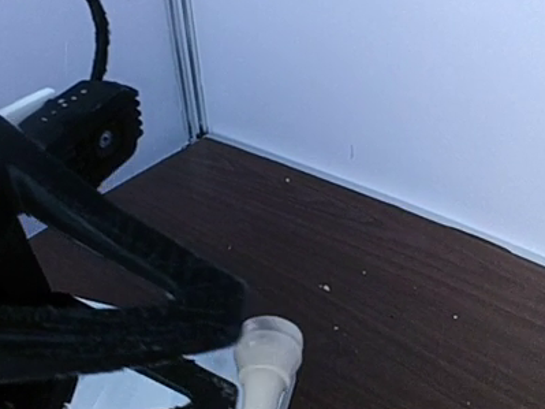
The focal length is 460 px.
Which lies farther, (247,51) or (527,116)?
(247,51)

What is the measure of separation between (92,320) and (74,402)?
354 mm

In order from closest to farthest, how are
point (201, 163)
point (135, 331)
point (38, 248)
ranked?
point (135, 331) → point (38, 248) → point (201, 163)

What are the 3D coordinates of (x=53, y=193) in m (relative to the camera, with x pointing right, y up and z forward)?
(-0.048, 0.002, 0.094)

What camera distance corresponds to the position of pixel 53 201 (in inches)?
3.70

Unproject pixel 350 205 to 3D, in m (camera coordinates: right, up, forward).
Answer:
(0.101, -0.002, 0.598)

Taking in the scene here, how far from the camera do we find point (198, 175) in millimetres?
676

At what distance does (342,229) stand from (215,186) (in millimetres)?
197

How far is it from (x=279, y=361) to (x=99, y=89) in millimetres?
124

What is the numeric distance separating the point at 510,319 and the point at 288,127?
0.422 m

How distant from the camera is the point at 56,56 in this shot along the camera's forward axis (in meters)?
0.582

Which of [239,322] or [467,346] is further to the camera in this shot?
[467,346]

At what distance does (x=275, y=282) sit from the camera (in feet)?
1.609

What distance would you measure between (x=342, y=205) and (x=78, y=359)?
53.8 cm

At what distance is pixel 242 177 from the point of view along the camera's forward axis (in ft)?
2.197

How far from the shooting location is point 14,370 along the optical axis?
7.1 centimetres

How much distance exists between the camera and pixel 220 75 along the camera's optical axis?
2.435 ft

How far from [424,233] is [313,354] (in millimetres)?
222

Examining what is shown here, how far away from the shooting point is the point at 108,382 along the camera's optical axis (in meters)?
0.383

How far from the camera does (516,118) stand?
466 millimetres

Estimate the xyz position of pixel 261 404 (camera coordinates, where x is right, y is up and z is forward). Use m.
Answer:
(-0.002, -0.043, 0.093)

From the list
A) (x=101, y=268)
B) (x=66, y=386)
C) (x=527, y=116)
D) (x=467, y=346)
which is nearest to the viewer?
(x=66, y=386)

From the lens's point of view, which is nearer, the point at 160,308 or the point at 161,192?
the point at 160,308
